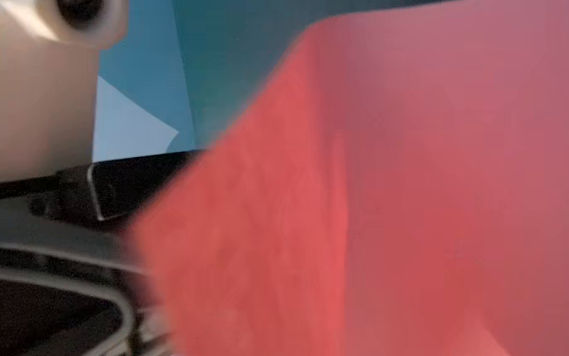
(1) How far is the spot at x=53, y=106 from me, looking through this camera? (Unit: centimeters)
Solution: 16.4 cm
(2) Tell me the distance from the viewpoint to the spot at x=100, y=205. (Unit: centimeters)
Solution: 16.3 cm
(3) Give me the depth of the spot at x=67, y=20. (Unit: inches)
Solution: 6.1 in
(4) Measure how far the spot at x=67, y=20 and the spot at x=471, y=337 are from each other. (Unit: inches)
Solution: 6.2 in
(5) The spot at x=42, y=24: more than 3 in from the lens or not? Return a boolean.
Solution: true
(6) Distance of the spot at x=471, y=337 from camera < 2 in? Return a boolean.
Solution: false
